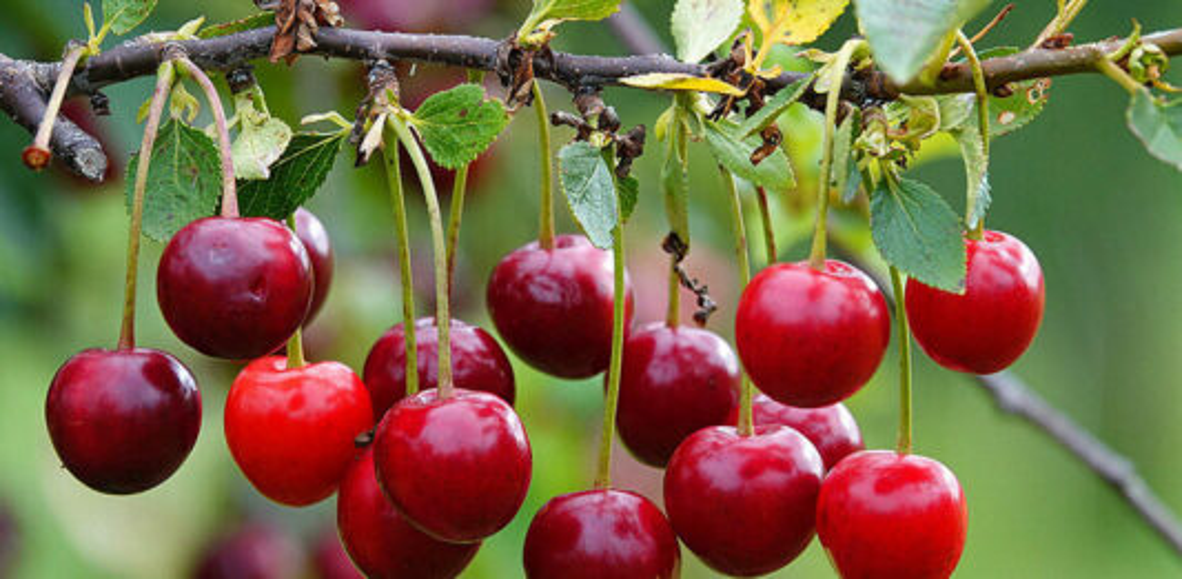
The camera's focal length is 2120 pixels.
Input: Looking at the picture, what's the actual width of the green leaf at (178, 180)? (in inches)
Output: 0.5 in
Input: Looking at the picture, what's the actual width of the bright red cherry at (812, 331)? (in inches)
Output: 0.8 in
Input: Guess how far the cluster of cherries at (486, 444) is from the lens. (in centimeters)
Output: 27.3 cm
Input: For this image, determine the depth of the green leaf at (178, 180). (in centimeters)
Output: 29.4 cm
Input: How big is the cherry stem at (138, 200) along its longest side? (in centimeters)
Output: 3.9 cm
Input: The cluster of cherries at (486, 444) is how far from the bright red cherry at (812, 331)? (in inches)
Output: 1.7 in
